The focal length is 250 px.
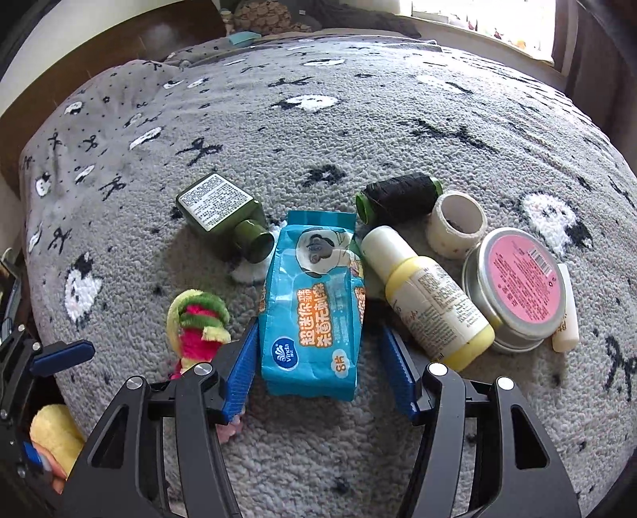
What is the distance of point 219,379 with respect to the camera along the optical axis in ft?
0.24

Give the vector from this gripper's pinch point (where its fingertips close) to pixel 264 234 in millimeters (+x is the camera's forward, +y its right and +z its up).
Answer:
(2, -30, 52)

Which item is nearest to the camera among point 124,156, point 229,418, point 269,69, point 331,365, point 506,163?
point 229,418

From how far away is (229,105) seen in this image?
1.037 feet

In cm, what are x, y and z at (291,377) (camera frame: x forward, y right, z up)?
(9.1, -1.1, -4.7)

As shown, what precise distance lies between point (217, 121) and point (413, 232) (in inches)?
12.04

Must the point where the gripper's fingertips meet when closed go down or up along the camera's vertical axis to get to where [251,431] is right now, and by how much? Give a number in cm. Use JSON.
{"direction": "down", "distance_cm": 4.4}

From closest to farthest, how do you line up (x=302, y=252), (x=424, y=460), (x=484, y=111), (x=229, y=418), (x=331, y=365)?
1. (x=424, y=460)
2. (x=229, y=418)
3. (x=331, y=365)
4. (x=302, y=252)
5. (x=484, y=111)

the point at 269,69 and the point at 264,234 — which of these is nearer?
the point at 264,234

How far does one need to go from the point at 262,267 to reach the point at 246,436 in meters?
0.09

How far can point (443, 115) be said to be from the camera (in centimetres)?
22.1

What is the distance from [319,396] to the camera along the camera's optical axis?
102 millimetres

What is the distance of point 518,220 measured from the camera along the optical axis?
136 millimetres

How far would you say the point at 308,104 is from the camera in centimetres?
26.1

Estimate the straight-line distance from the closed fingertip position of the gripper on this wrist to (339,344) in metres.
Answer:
0.03

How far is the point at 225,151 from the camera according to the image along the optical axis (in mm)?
227

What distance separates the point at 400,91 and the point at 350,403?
35.8cm

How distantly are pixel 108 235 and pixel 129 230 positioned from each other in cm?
3.7

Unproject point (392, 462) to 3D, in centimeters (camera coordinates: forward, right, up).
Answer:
(7.8, 3.3, -8.9)

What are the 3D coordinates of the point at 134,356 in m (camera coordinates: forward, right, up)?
(0.117, -0.118, -0.060)

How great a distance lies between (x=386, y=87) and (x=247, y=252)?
12.51 inches

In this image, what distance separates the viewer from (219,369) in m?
0.08

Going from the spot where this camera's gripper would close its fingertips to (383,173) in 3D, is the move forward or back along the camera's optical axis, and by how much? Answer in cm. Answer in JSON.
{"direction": "forward", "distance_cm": 4.4}

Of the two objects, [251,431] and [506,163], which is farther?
[506,163]

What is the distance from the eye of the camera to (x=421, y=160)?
0.18m

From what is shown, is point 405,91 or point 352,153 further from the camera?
point 405,91

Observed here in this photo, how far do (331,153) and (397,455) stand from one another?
8.47 inches
